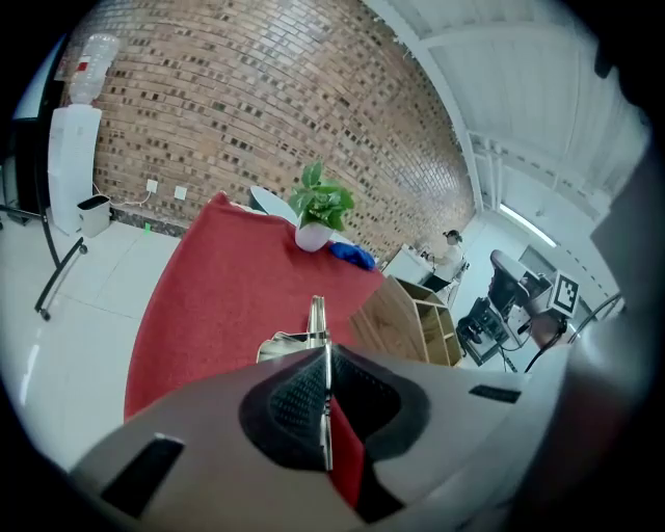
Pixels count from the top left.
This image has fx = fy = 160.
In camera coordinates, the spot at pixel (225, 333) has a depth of 17 centimeters.
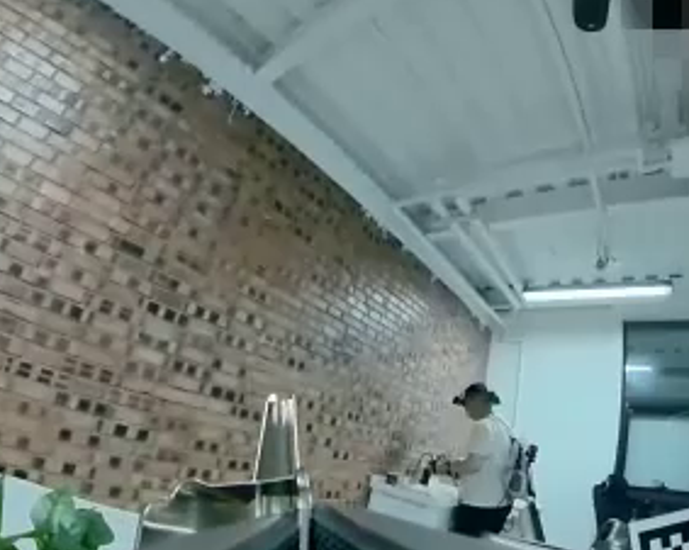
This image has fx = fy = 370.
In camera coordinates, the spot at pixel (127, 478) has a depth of 132 centimeters.
